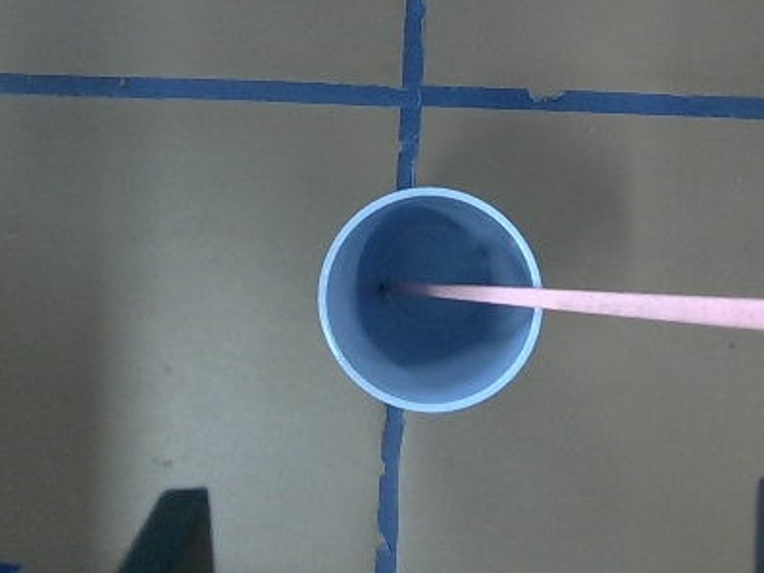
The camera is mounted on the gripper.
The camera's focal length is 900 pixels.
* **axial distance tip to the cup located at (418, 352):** 8.8 inches.
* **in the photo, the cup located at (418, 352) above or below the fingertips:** Above.
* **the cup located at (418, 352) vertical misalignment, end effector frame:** Down by 1.7 inches.
